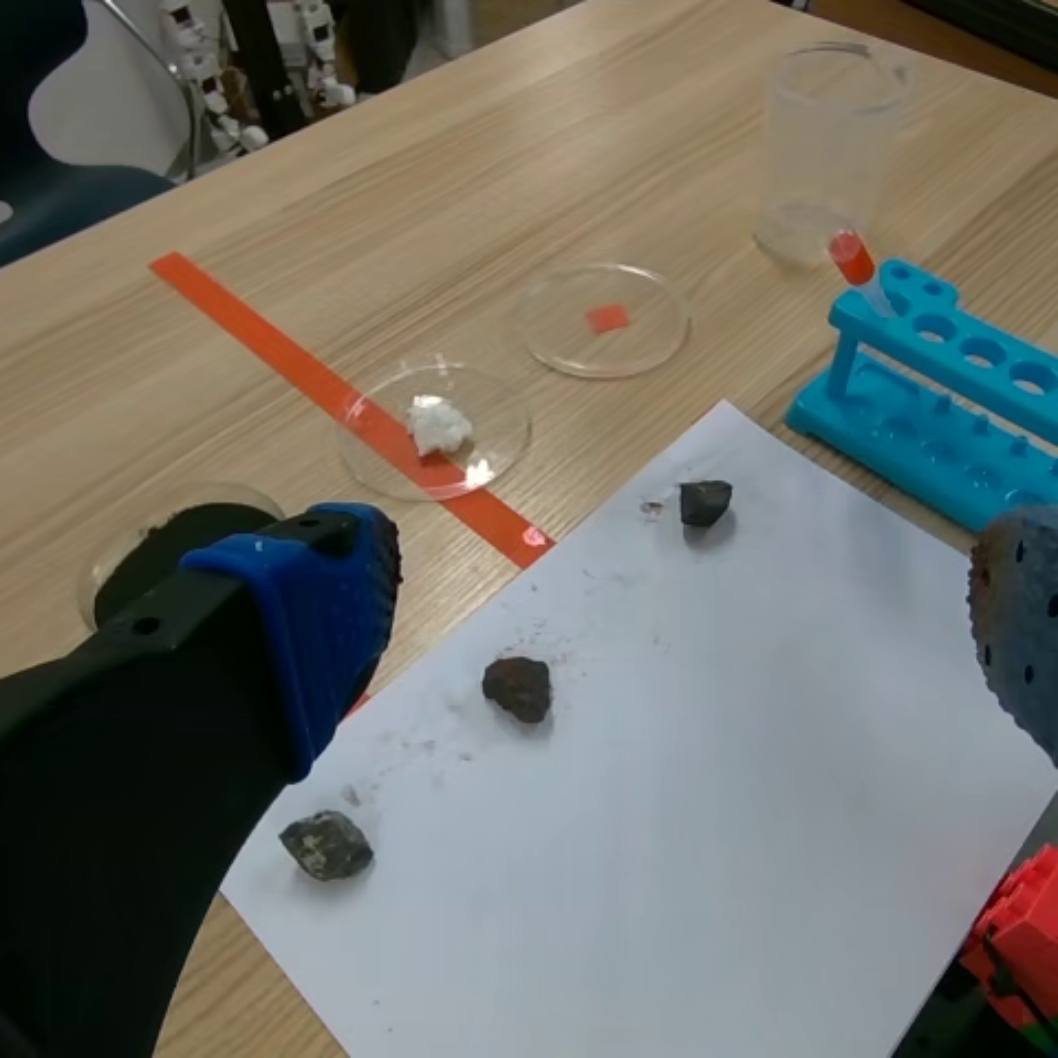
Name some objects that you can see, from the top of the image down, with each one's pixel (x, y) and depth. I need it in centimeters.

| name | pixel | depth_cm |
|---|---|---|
| clear plastic beaker | [834, 109] | 42.3 |
| test tube | [847, 250] | 31.8 |
| orange square piece | [605, 318] | 47.2 |
| clear petri dish | [607, 320] | 47.1 |
| white chunk | [435, 424] | 40.4 |
| clear petri dish | [375, 446] | 41.5 |
| dark rock | [704, 503] | 37.0 |
| orange tape strip | [483, 512] | 39.0 |
| clear petri dish | [170, 523] | 38.5 |
| dark rock | [521, 686] | 31.9 |
| white paper sheet | [732, 770] | 31.7 |
| dark rock | [325, 845] | 28.0 |

